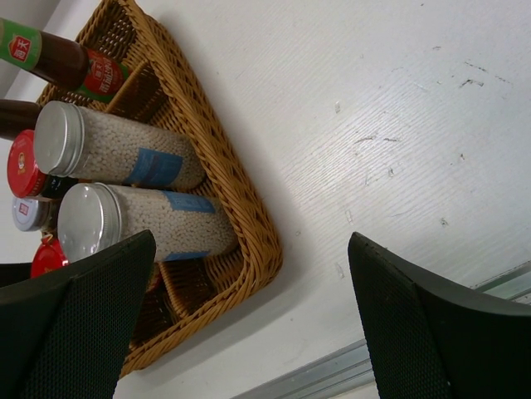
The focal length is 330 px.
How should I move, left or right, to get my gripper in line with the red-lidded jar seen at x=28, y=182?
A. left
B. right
A
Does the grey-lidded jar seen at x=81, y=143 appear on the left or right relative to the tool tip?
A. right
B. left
B
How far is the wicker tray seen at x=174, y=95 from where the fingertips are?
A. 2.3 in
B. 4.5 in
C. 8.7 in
C
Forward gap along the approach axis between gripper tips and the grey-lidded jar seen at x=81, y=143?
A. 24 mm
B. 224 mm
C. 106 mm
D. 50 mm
C
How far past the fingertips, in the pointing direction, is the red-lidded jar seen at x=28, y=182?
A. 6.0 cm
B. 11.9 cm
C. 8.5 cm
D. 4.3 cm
B
